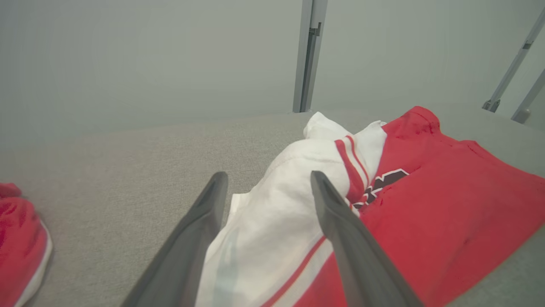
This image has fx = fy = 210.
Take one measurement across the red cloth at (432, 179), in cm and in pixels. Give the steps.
Physical span ≈ 21.2 cm
Edges: (387, 124), (501, 262)
Span in the image = √((501 − 387)² + (262 − 124)²) = 179 px
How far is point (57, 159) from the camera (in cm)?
26.3
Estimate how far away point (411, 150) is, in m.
0.273
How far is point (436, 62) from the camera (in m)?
0.760
